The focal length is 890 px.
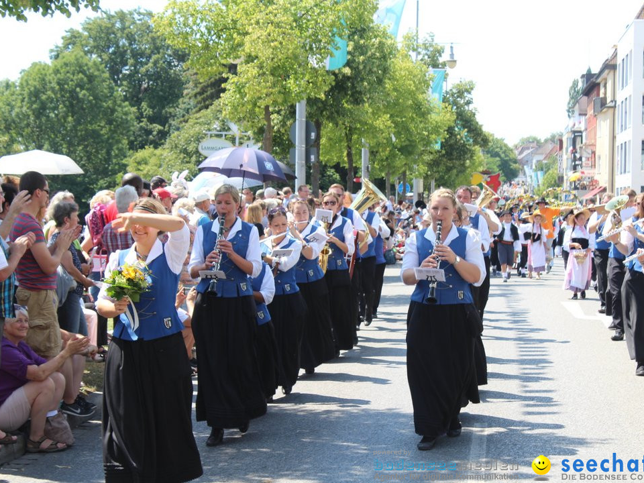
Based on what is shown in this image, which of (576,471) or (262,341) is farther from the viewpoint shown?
(262,341)

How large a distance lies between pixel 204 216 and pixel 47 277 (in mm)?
3348

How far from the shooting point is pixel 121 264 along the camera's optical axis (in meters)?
5.81

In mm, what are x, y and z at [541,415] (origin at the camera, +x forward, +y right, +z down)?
(8227, 2024, 1604)

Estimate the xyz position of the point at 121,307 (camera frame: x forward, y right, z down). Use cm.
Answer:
(556, -125, 41)

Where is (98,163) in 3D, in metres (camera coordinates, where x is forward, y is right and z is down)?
(65.56, -16.40, -5.73)

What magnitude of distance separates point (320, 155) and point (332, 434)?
87.3ft

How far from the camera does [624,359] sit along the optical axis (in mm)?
11400

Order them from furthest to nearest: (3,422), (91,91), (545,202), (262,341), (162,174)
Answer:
(91,91) → (162,174) → (545,202) → (262,341) → (3,422)

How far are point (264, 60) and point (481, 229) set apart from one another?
10.8m

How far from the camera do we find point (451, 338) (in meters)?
7.18

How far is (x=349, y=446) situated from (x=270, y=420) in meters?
1.26

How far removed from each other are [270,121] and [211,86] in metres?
35.9

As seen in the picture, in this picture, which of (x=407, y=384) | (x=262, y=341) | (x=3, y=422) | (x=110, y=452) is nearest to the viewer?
(x=110, y=452)

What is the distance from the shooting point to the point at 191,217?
1083cm

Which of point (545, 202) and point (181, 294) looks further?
point (545, 202)

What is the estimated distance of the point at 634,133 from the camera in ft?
197

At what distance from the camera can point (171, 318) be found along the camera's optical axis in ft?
19.0

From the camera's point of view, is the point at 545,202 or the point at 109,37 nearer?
the point at 545,202

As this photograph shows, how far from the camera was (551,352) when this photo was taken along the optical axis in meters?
12.1

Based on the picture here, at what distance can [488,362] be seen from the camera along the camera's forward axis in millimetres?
11320

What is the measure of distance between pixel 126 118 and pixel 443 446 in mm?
62314

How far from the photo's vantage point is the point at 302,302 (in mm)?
9610
